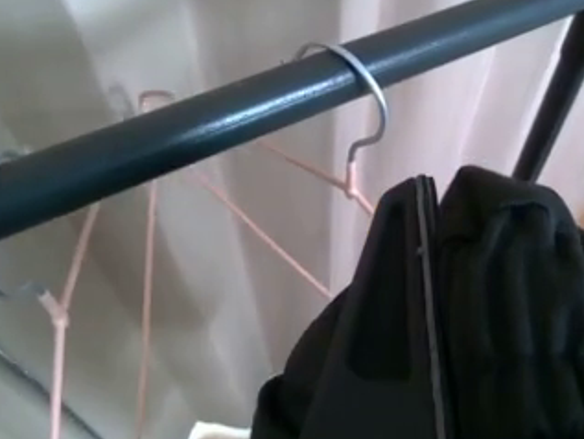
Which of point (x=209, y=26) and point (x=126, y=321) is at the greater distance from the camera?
point (x=126, y=321)
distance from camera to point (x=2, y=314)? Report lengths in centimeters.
about 69.2 cm
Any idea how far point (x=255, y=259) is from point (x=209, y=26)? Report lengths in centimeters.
about 47.4 cm
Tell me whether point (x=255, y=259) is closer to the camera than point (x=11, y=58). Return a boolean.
false
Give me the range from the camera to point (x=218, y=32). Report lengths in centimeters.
about 56.8 cm
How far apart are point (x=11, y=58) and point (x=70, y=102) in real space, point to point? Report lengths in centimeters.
about 6.1 cm
